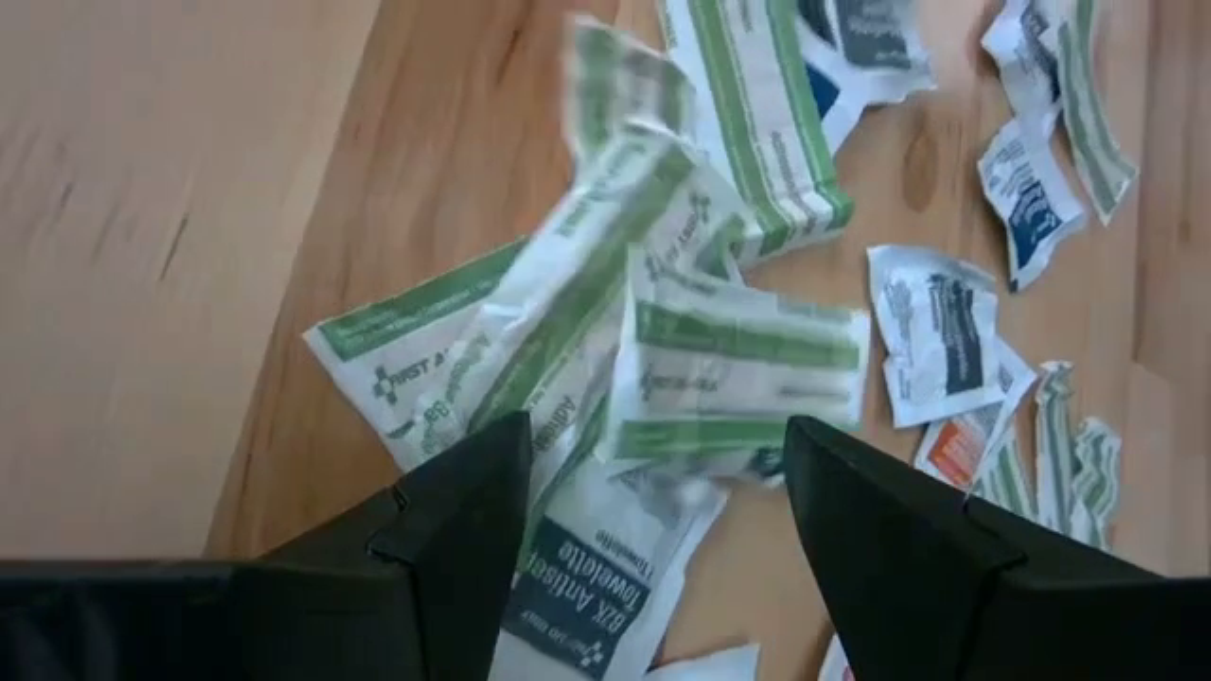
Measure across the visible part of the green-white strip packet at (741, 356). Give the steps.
Real span ≈ 4.2 cm
Endpoints: (724, 474), (752, 289)
Span in the image = sqrt((752 - 724)^2 + (474 - 289)^2) = 187 px
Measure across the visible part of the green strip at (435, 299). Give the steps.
Real span ≈ 3.3 cm
Endpoints: (329, 344), (507, 269)
Span in the image = sqrt((507 - 329)^2 + (344 - 269)^2) = 193 px
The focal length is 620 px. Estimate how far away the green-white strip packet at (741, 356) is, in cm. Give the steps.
Depth = focal length * real span / span in the image = 620 * 4.2 / 187 = 13.9 cm
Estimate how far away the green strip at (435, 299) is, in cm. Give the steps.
Depth = focal length * real span / span in the image = 620 * 3.3 / 193 = 10.6 cm
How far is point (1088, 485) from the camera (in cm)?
22.7
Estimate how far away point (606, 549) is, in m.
0.12
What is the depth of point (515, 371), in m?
0.11
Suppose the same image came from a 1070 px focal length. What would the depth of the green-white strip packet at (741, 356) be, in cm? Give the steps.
Depth = focal length * real span / span in the image = 1070 * 4.2 / 187 = 24.0 cm
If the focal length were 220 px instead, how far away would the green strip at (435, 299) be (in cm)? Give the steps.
Depth = focal length * real span / span in the image = 220 * 3.3 / 193 = 3.8 cm
